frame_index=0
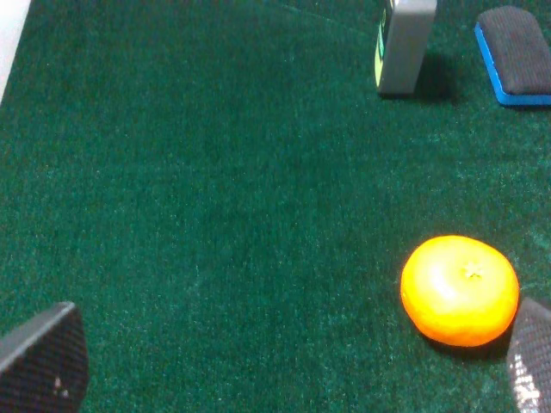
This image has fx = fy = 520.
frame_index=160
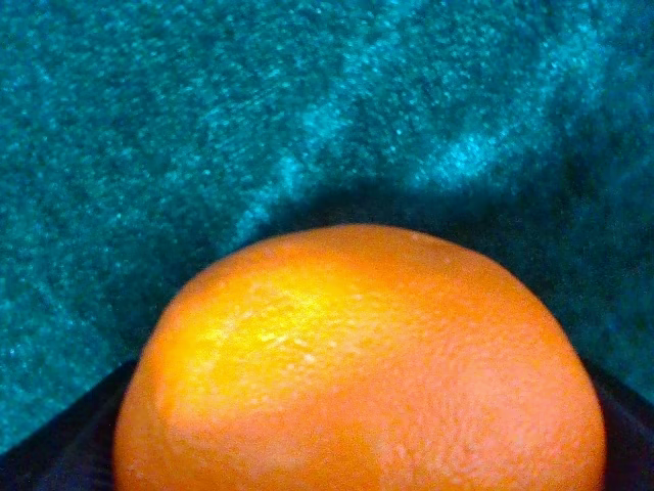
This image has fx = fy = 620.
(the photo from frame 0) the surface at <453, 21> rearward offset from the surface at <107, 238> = 5.3 inches
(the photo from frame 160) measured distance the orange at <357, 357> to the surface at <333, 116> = 1.9 inches
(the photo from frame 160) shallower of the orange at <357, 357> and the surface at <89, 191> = the orange at <357, 357>
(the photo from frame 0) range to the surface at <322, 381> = 13.9 inches
